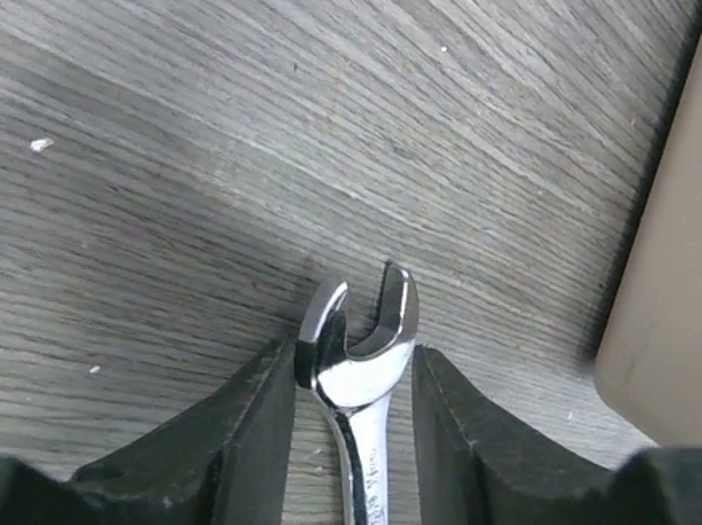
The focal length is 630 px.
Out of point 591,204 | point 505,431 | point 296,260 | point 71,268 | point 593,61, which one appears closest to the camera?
point 505,431

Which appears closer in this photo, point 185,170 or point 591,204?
point 185,170

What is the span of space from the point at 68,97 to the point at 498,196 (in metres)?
0.111

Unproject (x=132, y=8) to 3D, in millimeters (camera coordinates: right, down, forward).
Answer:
(-37, -42, 106)

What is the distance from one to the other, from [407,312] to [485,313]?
37 mm

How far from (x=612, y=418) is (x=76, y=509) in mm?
259

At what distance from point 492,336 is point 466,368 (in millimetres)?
13

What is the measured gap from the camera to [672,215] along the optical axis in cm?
19.6

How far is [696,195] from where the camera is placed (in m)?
0.188

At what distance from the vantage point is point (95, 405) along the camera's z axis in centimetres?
12.8

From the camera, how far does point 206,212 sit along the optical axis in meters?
0.127

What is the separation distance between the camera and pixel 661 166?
201mm

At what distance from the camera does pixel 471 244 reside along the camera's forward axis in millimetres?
174

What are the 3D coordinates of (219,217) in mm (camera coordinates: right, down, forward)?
(-27, -9, 129)

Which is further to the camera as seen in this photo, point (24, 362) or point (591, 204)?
point (591, 204)

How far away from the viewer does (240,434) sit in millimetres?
92

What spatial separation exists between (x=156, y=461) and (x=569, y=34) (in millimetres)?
148

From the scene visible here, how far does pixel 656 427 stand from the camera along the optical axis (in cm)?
20.2

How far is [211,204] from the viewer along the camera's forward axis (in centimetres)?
12.7

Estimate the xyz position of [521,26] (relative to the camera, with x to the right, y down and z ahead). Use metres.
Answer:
(0.042, -0.058, 0.156)

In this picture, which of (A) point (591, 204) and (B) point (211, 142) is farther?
(A) point (591, 204)

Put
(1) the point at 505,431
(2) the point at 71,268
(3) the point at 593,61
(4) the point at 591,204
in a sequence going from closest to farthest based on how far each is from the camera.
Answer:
(1) the point at 505,431, (2) the point at 71,268, (3) the point at 593,61, (4) the point at 591,204

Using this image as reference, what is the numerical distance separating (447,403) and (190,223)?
0.201 ft
